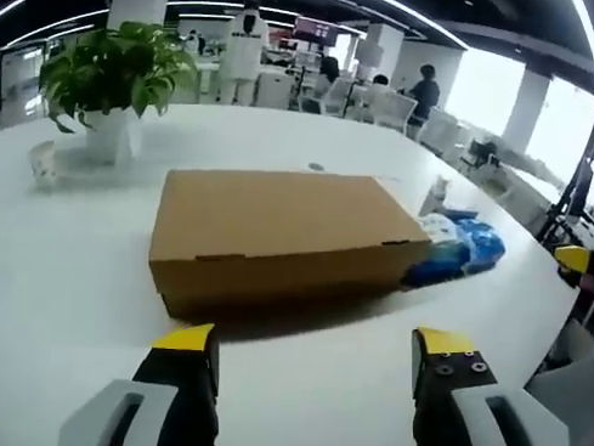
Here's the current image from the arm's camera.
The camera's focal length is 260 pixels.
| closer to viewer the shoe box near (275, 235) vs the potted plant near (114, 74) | the shoe box |
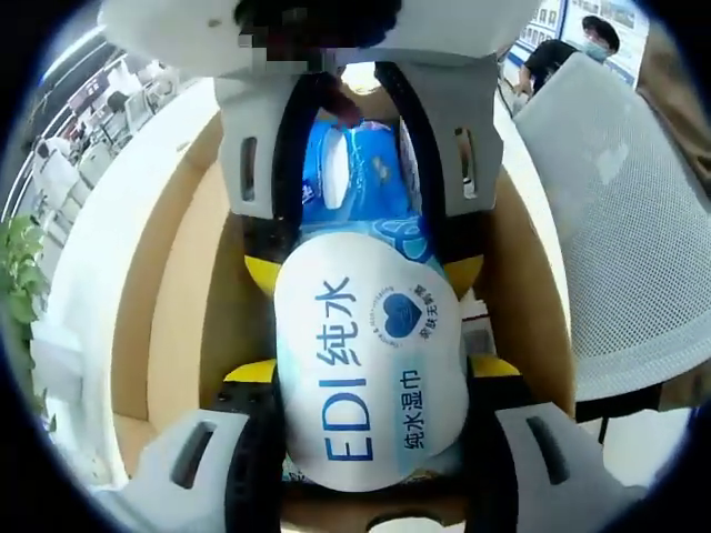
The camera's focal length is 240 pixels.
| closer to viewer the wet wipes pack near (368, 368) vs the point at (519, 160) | the wet wipes pack near (368, 368) |
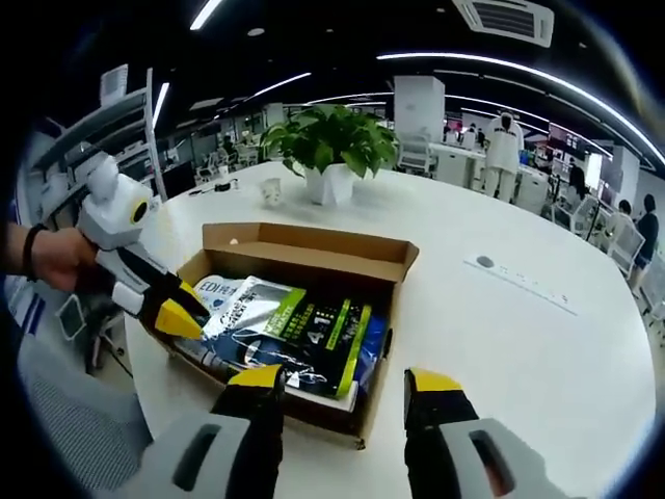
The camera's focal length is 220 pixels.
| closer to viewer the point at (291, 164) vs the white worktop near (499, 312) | the white worktop near (499, 312) |
